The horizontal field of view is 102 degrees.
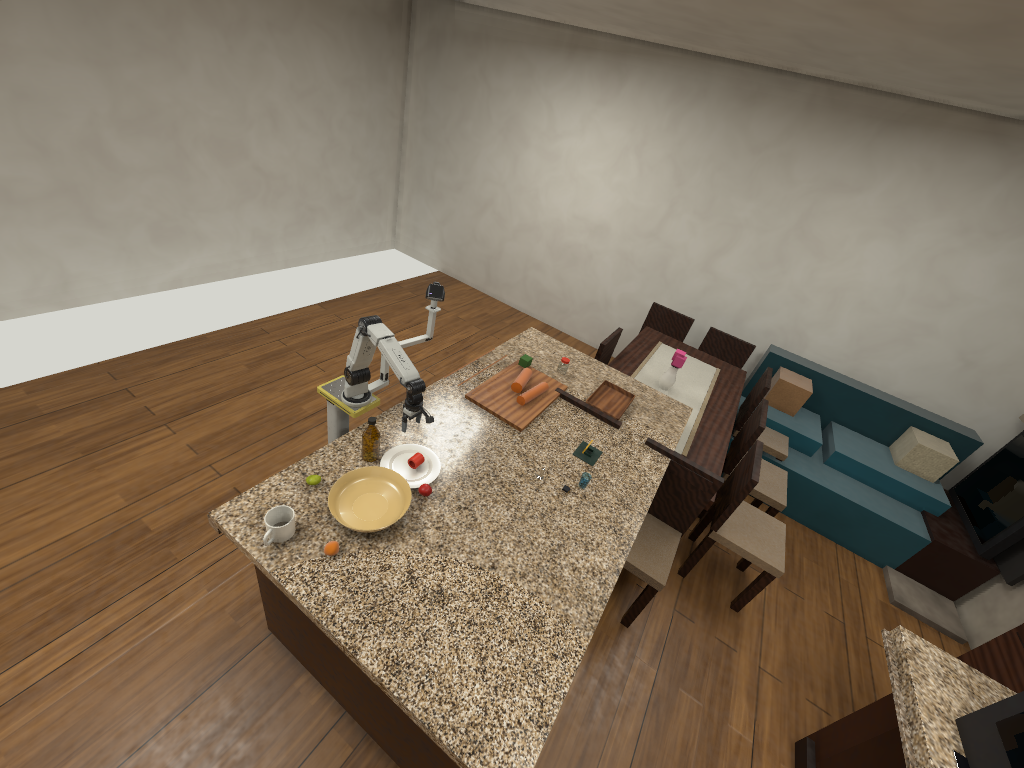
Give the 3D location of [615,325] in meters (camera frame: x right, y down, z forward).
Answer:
(1.250, -0.706, 5.006)

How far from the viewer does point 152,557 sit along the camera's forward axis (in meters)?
2.145

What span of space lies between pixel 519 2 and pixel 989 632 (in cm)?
608.0

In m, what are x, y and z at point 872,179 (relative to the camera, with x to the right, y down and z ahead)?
(2.930, -1.662, 3.369)

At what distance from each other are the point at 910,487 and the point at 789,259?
2140mm

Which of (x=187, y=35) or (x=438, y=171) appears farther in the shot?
(x=438, y=171)

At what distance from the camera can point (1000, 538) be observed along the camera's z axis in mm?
2881

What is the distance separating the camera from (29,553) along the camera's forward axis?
2032mm

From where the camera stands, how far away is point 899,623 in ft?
9.539

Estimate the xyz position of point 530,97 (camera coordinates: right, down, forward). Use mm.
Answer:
(201, -3116, 4509)

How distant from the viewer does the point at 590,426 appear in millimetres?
2361

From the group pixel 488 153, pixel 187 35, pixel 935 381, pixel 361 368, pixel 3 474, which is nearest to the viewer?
pixel 361 368

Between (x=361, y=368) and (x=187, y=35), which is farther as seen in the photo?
(x=187, y=35)

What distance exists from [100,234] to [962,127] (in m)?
6.791

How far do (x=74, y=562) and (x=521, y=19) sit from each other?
5606mm

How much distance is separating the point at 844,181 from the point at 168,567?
5411mm

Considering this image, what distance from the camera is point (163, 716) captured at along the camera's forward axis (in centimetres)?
168.3

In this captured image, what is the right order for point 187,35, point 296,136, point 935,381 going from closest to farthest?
1. point 187,35
2. point 935,381
3. point 296,136

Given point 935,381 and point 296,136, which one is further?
point 296,136

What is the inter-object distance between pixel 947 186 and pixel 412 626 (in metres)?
4.683

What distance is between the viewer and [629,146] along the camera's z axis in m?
4.192

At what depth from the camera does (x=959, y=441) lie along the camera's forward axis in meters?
3.447

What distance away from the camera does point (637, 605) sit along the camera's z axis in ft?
7.581
